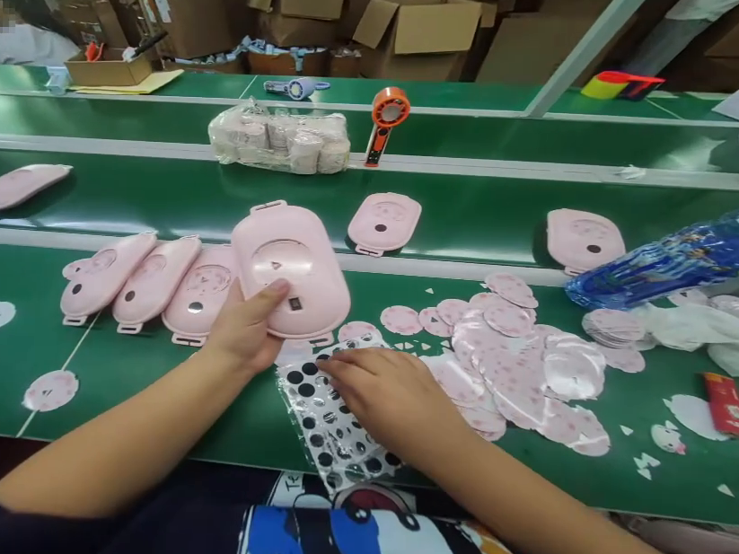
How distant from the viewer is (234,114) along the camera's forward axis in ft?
1.580

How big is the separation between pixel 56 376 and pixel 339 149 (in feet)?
2.015

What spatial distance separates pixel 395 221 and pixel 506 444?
372mm

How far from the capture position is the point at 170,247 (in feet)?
1.036

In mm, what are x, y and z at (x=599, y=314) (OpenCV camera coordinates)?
(267, 63, 434)

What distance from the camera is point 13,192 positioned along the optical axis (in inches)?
13.63

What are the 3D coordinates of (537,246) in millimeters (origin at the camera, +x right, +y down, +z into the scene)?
(252, -62, 541)

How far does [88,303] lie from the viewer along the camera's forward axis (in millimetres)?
257

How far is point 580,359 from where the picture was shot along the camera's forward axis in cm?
39.7

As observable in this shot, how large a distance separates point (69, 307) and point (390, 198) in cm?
50.5

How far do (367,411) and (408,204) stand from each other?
1.325 ft

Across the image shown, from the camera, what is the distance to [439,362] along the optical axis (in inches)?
13.60

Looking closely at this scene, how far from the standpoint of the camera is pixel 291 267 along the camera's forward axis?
245 millimetres

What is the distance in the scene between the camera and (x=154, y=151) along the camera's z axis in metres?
0.519

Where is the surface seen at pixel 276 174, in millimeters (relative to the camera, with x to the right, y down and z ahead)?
(-190, -281, 566)

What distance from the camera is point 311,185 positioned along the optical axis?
595mm

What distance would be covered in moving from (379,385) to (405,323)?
0.147 metres
